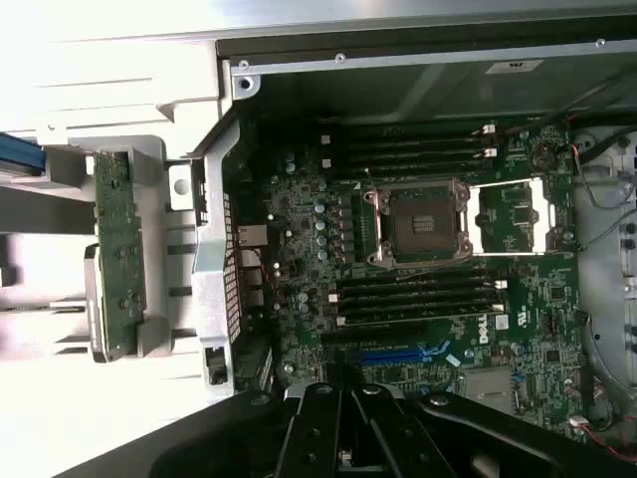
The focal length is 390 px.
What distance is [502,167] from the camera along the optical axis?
0.354 metres

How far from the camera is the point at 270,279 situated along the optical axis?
347mm

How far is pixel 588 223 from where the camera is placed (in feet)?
1.198

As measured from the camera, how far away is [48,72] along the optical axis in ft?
1.198

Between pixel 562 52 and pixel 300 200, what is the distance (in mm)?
215

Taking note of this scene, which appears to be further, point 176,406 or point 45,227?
point 176,406

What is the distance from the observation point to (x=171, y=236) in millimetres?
369

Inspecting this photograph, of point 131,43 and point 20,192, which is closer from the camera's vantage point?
point 20,192

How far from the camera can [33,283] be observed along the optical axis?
362 millimetres

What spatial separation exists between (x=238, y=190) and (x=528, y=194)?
0.859 feet

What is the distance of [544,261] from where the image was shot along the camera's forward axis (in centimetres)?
35.7

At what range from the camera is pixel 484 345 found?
1.173ft

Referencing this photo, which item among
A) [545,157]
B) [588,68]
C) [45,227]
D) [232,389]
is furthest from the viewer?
[545,157]

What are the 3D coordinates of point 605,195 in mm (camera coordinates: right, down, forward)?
(275, -46, 370)

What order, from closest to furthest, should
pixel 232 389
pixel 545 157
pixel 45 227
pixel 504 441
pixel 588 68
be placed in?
pixel 504 441, pixel 232 389, pixel 588 68, pixel 45 227, pixel 545 157

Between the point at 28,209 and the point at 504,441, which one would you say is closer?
the point at 504,441

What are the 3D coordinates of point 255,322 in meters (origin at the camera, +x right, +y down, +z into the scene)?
(-0.054, 0.068, 0.340)

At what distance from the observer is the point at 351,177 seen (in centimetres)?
35.0

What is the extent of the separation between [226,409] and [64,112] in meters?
0.384

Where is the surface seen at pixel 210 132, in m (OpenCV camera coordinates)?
(-0.056, -0.058, 0.205)

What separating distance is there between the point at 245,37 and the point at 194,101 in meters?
0.042

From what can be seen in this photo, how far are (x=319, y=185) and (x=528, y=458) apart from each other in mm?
286

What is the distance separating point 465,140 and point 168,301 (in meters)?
0.310
